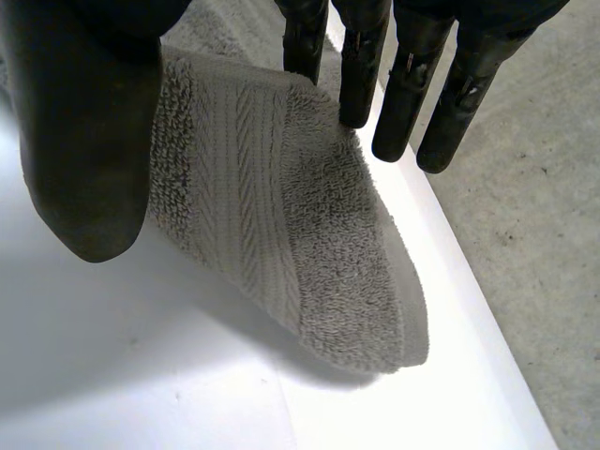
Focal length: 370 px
If I'm looking through this camera, how far away is the spot at <515, 202>? Answer in m.
0.599
Say which is more distant from the camera: the spot at <491, 269> or the spot at <264, 356>.
spot at <491, 269>
Is it more than 0.4 m from the camera to the spot at <560, 344>?
Yes
Estimate depth: the spot at <285, 437>. Answer in m.
0.155
Range to the spot at <225, 337>? Answer in m.
0.154
